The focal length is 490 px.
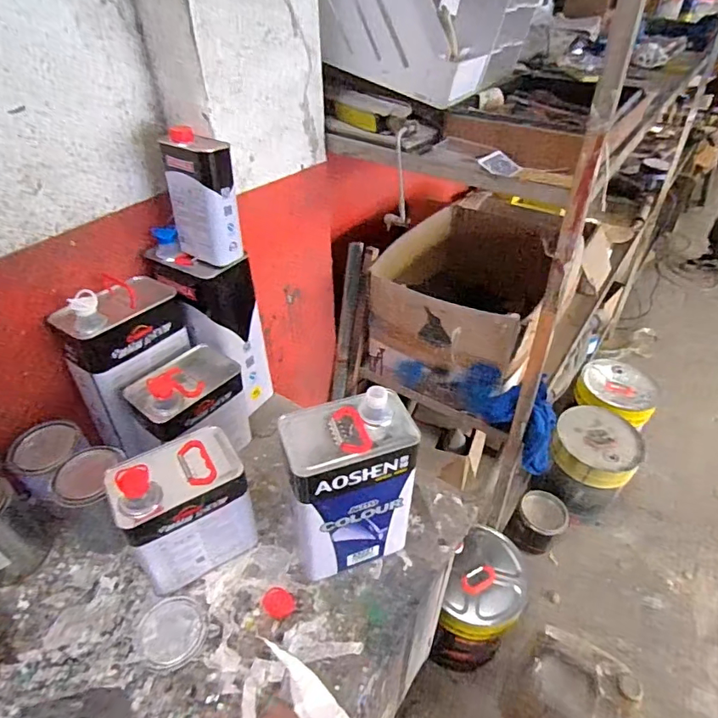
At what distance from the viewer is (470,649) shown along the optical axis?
4.437ft

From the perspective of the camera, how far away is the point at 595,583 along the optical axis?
1.57 m

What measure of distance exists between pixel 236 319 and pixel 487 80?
74.2 cm

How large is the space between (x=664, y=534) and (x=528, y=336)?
1192 mm

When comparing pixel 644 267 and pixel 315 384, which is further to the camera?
pixel 644 267

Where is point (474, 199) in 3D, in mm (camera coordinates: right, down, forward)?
(352, -486, 1482)

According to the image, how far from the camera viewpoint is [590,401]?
177.3cm

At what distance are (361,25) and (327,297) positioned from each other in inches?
21.62

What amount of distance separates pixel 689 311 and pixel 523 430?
192.9 centimetres

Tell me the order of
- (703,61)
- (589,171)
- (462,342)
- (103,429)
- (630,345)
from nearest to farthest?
(589,171) < (103,429) < (462,342) < (703,61) < (630,345)

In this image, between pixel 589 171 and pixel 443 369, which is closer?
pixel 589 171

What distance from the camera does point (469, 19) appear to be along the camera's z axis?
91.3 centimetres

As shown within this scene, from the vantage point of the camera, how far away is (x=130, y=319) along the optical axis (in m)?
0.78

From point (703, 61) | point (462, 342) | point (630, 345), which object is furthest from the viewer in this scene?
point (630, 345)

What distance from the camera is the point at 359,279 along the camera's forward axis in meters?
1.20

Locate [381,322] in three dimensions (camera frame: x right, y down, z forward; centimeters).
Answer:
(5.3, -8.8, 115.9)

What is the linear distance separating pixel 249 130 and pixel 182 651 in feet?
2.54

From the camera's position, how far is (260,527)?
2.651 ft

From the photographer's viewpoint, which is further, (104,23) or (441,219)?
(441,219)

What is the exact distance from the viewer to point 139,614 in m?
0.69

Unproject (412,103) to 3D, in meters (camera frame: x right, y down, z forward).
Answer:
(0.097, -0.459, 0.879)

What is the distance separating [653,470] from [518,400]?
4.192 feet

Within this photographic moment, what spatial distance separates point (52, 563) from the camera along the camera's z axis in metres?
0.76
